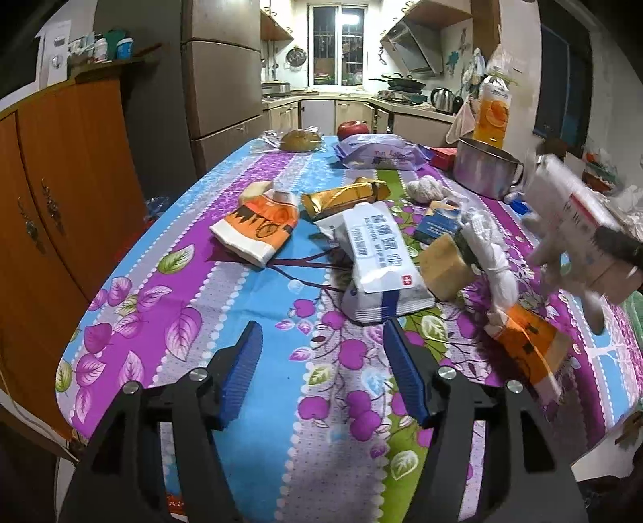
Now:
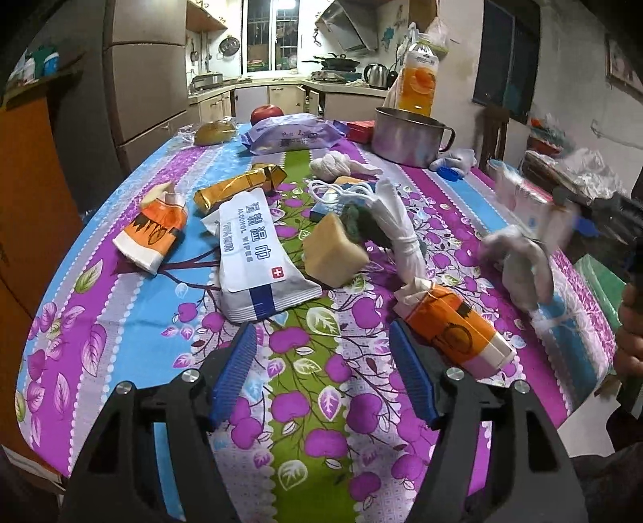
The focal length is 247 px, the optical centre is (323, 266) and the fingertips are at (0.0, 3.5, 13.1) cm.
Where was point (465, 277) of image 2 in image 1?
[538, 304]
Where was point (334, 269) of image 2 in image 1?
[446, 284]
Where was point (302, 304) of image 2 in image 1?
[418, 311]
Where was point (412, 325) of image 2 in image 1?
[502, 338]
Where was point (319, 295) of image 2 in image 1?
[432, 305]
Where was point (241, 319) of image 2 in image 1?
[366, 319]
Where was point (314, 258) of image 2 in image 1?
[432, 272]
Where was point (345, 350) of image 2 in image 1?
[453, 355]
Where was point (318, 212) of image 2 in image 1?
[423, 231]
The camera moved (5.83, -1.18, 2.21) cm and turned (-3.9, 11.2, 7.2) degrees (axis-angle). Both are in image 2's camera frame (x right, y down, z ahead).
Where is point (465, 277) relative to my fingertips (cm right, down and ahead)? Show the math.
In image 1: (538, 304)
Lens distortion: too large to triangulate
Depth by eye ≈ 21.8 cm
Right of the camera ≈ 14.2 cm
Down from the camera ≈ 1.2 cm
Offset = (right, down, depth) − fingertips = (14.2, 1.2, 21.8) − (0.0, 3.5, 13.1) = (14.2, -2.3, 8.7) cm
Between the fingers? no
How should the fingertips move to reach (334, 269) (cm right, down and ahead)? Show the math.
In image 1: (446, 284)
Lens distortion: too large to triangulate
Depth by eye ≈ 18.4 cm
Right of the camera = (x − centre x) × depth / focal length = (334 − 323) × 18.4 / 247 = 0.8 cm
Down from the camera = (y − centre y) × depth / focal length = (269 − 266) × 18.4 / 247 = 0.2 cm
Offset = (right, down, depth) − fingertips = (0.8, 0.2, 18.4) − (0.0, 3.5, 13.1) = (0.8, -3.3, 5.3) cm
Between the fingers? no
